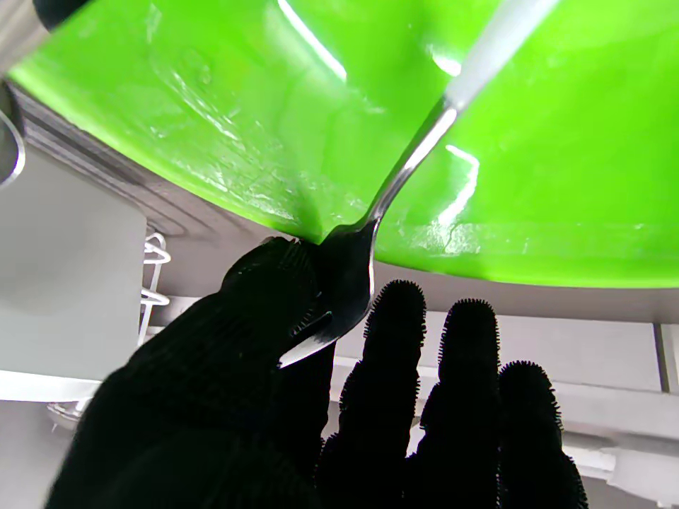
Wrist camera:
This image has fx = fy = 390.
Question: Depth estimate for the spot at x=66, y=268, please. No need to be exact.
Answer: Approx. 16 centimeters.

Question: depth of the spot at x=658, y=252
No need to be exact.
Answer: Approx. 10 centimeters.

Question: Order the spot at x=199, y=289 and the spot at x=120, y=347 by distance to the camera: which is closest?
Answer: The spot at x=120, y=347.

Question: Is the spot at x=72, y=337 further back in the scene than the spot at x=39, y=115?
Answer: No.

